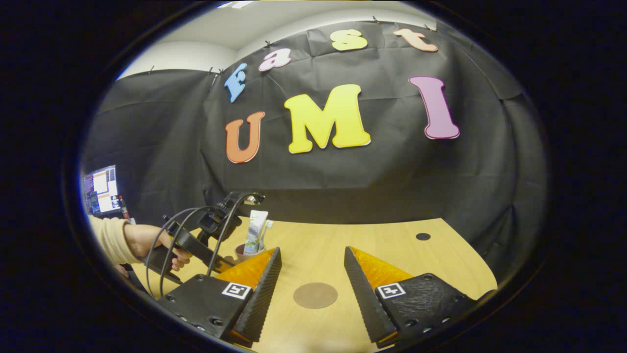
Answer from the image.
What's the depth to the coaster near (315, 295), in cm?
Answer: 25.3 centimeters
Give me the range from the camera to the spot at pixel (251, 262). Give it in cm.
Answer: 11.0 centimeters
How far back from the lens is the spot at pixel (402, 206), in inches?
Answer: 20.8 inches
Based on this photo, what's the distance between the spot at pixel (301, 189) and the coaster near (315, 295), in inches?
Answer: 18.5 inches
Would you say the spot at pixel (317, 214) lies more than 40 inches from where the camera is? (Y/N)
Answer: N
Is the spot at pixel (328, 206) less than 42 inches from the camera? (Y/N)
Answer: Y
